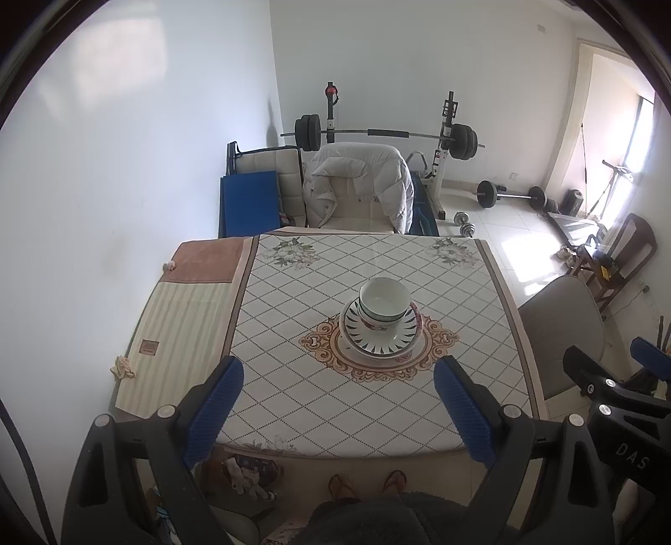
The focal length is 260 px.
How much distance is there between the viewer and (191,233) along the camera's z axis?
3.244ft

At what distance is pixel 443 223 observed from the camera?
2.079 meters

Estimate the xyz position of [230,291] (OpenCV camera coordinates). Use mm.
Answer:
(-329, 17, 750)

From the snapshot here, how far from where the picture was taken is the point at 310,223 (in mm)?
1458

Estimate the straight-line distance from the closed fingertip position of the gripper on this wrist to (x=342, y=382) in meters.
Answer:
0.477

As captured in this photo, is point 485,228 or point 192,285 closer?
point 192,285

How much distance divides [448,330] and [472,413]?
2.015 ft

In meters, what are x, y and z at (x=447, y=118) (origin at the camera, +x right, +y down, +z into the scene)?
(0.916, -1.385, 1.652)

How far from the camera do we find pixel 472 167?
226.3cm

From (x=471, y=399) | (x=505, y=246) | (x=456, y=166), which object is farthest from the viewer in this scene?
(x=456, y=166)

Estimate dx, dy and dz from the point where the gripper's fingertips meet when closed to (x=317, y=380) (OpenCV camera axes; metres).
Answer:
(-0.045, 0.187, 0.443)

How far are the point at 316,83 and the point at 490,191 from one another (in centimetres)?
193.5

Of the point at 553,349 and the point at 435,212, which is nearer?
the point at 553,349

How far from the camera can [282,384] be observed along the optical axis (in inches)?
22.36

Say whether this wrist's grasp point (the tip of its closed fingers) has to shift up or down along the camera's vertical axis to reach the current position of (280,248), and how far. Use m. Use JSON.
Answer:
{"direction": "up", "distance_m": 0.161}

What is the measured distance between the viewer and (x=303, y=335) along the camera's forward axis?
650 millimetres

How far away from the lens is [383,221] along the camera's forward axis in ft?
4.562

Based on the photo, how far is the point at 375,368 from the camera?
58.6 cm

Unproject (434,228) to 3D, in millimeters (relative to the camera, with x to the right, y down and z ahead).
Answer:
(743, -434, 1822)

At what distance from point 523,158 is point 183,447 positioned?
127.39 inches

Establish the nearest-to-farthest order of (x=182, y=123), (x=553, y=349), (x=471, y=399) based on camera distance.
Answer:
(x=471, y=399) → (x=553, y=349) → (x=182, y=123)

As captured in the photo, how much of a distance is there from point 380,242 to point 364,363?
1.426ft

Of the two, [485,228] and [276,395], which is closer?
[276,395]

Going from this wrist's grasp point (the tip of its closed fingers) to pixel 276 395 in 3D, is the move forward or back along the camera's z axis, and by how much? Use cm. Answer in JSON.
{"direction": "forward", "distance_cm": 41.9}

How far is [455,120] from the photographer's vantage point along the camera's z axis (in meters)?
1.898

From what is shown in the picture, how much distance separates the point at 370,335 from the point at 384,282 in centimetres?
13.3

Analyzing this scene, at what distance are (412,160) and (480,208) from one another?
0.850 meters
